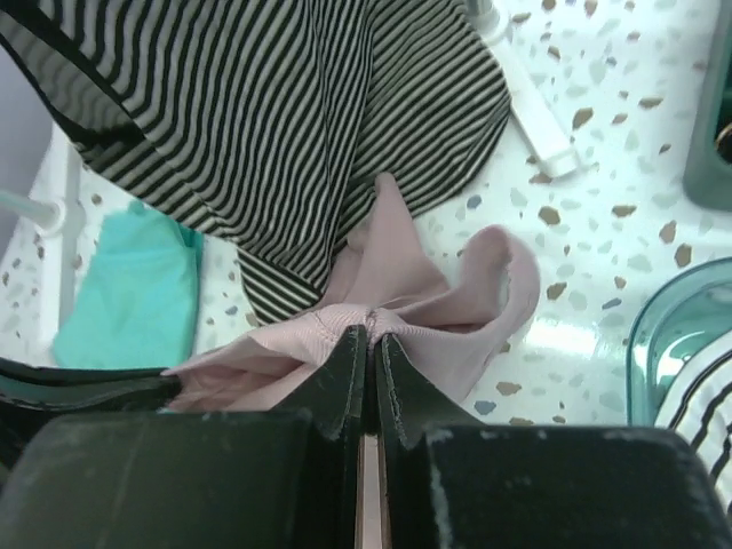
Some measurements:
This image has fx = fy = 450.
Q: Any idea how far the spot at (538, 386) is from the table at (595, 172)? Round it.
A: They're about 8 in apart.
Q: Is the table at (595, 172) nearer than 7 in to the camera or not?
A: no
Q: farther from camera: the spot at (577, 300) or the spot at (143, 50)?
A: It's the spot at (577, 300).
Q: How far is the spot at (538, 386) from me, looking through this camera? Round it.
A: The depth is 15 in.
